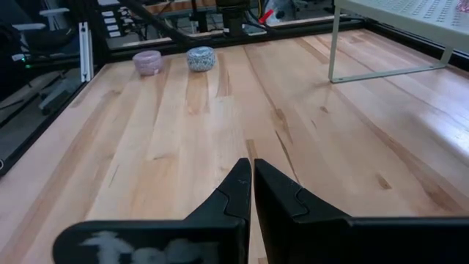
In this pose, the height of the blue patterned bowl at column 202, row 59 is 4.0 centimetres.
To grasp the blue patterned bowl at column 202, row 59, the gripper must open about 6.0 centimetres.
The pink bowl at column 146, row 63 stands 4.1 centimetres high.
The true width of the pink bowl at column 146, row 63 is 5.9 centimetres.
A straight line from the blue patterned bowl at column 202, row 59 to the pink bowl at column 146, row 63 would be 12.4 centimetres long.
